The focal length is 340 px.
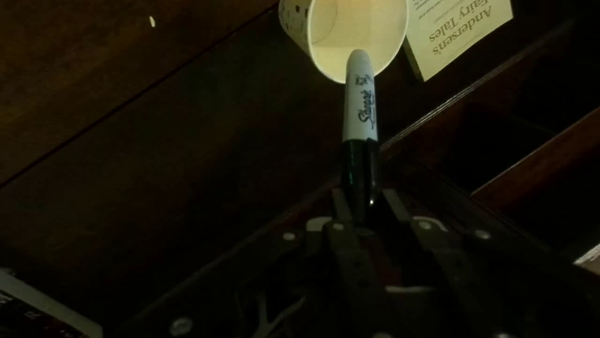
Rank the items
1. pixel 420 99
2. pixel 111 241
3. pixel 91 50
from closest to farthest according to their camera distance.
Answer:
pixel 91 50, pixel 111 241, pixel 420 99

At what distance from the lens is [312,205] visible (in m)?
0.470

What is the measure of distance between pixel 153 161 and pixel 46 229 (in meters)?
0.134

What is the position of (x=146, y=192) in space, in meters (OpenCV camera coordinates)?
(-0.175, 0.023, 0.386)

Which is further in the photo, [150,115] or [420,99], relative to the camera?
[420,99]

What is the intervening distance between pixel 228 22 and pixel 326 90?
131 mm

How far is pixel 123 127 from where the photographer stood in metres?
0.346

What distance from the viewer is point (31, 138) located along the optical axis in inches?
12.75

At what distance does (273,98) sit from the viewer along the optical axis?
1.265 feet

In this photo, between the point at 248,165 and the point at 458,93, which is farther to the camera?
the point at 458,93

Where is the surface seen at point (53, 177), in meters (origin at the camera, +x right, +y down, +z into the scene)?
(-0.250, 0.006, 0.345)

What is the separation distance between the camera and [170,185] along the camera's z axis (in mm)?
392

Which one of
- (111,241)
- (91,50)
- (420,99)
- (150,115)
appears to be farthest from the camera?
(420,99)

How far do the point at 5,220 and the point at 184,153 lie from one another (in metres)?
0.187

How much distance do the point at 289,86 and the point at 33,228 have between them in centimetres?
31.2

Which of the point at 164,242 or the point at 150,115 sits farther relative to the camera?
the point at 164,242

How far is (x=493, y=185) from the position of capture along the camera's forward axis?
37.0 cm

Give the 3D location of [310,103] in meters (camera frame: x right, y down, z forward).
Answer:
(0.009, -0.079, 0.404)

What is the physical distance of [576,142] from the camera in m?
0.379

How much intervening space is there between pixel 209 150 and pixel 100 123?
0.109 m

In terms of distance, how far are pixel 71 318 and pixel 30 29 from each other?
322 mm

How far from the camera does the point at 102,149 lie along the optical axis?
349 mm

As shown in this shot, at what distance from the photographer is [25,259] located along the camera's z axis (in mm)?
376
